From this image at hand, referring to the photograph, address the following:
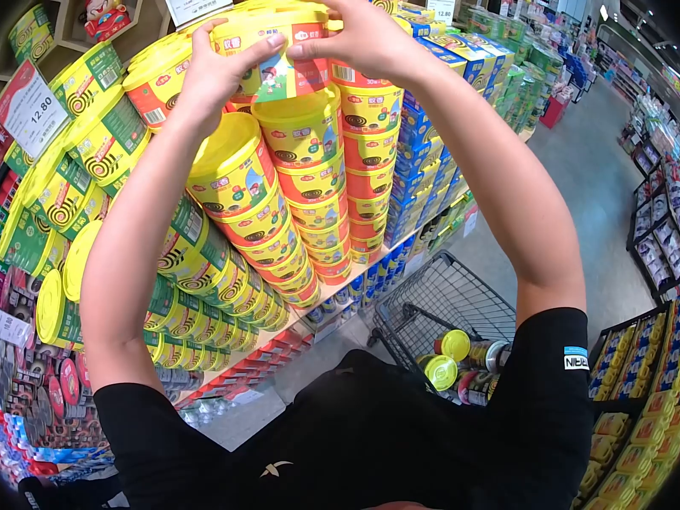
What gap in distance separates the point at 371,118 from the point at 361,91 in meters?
0.058

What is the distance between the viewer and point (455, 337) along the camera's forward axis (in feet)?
3.204

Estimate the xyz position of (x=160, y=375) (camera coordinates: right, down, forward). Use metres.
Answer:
(-0.514, 0.346, 0.557)

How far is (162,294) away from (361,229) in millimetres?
549

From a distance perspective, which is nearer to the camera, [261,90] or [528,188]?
[528,188]

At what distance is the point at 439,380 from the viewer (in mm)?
828

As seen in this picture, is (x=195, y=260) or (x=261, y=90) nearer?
(x=261, y=90)

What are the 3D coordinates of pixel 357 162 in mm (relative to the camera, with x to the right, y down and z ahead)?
(35, -184, 496)

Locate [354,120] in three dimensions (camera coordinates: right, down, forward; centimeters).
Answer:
(2.7, -23.2, 40.9)

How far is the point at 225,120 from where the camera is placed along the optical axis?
12.76 inches

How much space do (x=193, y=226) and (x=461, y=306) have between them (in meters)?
1.043

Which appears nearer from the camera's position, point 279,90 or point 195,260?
point 279,90

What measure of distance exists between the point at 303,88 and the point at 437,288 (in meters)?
1.026

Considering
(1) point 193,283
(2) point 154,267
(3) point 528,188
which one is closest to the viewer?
(3) point 528,188

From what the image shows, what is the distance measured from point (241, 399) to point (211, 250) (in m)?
1.042

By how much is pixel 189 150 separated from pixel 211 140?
122 mm

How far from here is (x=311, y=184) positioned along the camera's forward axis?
0.441m

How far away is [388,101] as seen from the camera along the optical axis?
372 millimetres

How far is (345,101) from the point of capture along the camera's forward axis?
377 mm

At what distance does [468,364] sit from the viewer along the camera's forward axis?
0.963 meters

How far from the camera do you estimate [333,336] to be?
149.8 cm

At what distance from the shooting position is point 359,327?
1546mm

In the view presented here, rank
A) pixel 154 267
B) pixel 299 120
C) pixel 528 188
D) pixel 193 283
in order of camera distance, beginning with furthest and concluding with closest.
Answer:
pixel 193 283 → pixel 299 120 → pixel 154 267 → pixel 528 188
